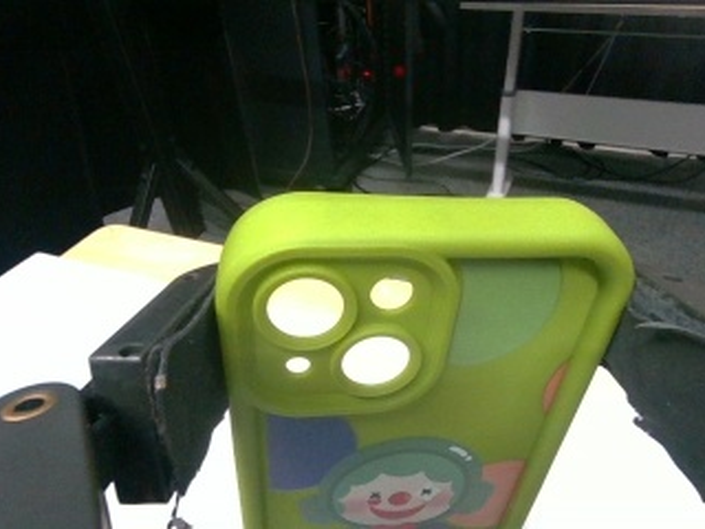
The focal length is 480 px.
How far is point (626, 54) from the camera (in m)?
1.62
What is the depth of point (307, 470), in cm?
9.7
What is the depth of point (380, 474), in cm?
10.0
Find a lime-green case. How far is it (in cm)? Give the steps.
Location: (421, 311)
Opposite edges: (225, 361), (598, 361)
Size in pixels = 598 - 225 = 373 px
Actual size: about 6.7 cm
Distance = focal length * actual size / size in pixels = 480 * 6.7 / 373 = 8.6 cm
